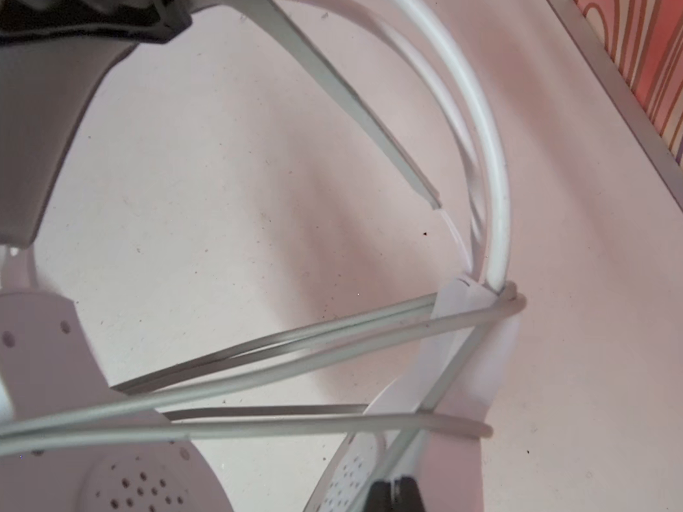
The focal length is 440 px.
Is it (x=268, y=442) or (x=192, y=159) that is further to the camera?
(x=192, y=159)

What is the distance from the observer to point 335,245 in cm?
29.8

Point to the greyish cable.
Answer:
(268, 430)

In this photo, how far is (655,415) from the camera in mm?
292

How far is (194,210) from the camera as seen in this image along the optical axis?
0.297 meters

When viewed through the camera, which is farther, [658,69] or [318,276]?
[658,69]

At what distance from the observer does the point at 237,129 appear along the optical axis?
0.305 metres

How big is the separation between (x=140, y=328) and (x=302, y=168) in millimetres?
138

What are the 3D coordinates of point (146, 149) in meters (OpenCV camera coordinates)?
(-0.124, -0.065, 0.301)

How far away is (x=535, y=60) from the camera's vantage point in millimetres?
324

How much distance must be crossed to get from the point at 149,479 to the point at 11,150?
0.347 feet

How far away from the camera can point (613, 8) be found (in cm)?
32.6

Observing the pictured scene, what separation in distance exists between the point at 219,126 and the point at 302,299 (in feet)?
0.400

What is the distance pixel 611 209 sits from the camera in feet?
1.021

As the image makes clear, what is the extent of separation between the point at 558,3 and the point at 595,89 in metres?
0.083

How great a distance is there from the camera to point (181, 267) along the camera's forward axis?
0.292 m

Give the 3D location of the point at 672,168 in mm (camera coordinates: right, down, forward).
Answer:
(279, -69, 335)
